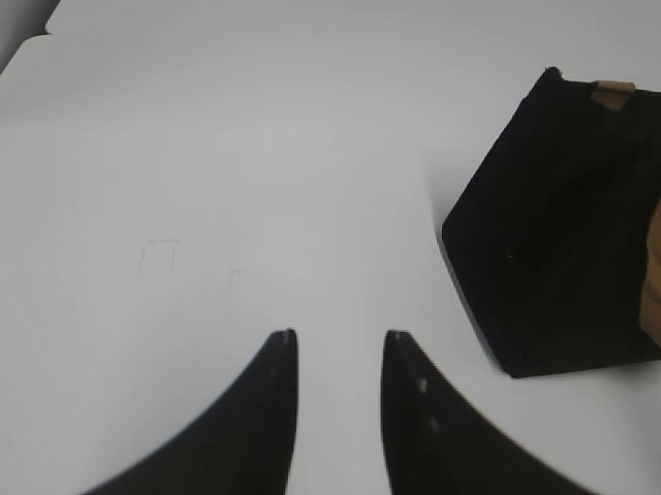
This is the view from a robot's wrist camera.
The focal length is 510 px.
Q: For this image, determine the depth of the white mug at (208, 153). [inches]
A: I'd need a view that shows the white mug, and this one doesn't.
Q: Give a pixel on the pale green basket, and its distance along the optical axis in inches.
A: I can't answer that: there isn't a pale green basket in the photo.
